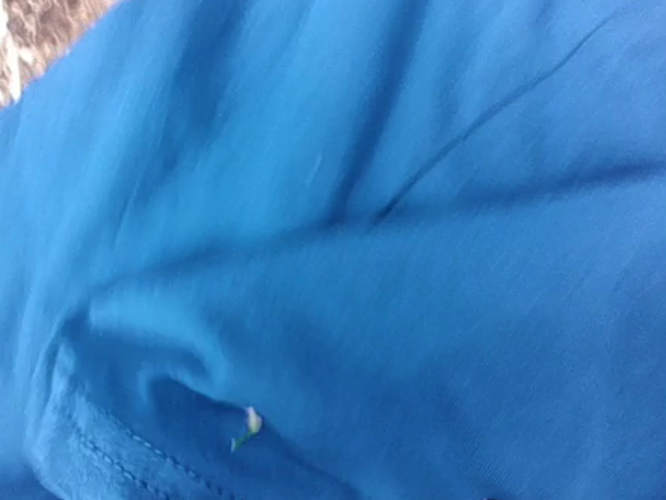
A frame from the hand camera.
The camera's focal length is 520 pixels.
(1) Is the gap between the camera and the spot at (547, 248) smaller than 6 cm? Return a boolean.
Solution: false
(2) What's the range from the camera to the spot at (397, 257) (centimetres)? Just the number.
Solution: 10.3
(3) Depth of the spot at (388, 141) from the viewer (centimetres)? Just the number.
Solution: 10.6
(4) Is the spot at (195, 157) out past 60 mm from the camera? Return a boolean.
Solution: true
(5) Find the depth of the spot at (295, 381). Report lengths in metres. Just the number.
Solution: 0.104
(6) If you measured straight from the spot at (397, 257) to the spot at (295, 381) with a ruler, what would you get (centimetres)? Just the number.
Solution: 3.3
